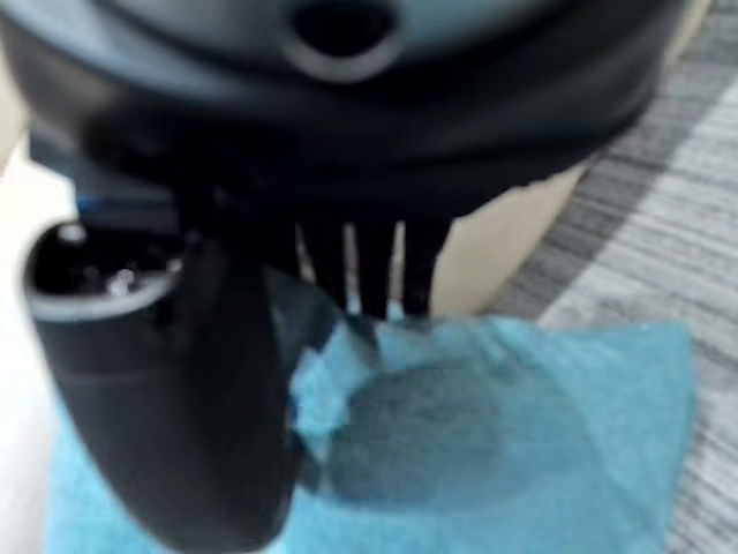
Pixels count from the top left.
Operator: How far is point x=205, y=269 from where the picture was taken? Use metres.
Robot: Point x=205, y=269 sits about 0.06 m away.
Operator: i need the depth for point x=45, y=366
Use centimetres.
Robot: About 6 cm.
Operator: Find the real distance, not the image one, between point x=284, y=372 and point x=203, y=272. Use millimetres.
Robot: Around 44 mm.
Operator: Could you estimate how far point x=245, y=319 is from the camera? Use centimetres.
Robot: The depth is 7 cm.
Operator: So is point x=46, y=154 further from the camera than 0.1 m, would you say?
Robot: No.
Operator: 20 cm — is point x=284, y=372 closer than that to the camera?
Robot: Yes.
